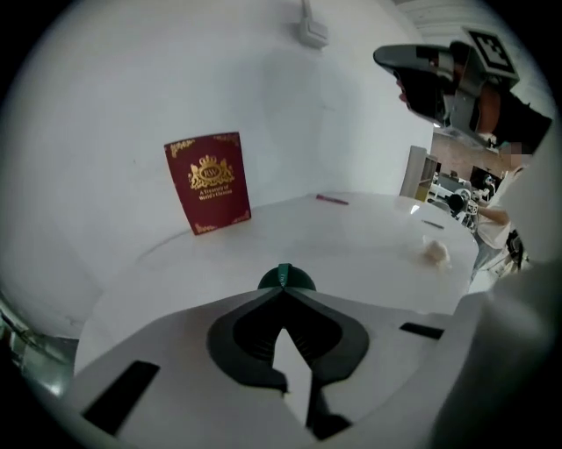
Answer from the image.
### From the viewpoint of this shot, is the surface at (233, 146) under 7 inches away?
No

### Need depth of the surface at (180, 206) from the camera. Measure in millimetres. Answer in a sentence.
From the lens, the surface at (180, 206) is about 293 millimetres away.

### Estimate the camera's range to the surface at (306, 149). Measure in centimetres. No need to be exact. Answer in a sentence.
Looking through the camera, the surface at (306, 149) is about 39 centimetres away.

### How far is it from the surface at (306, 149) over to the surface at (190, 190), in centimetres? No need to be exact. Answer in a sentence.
The surface at (306, 149) and the surface at (190, 190) are 35 centimetres apart.

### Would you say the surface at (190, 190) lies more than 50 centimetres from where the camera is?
No

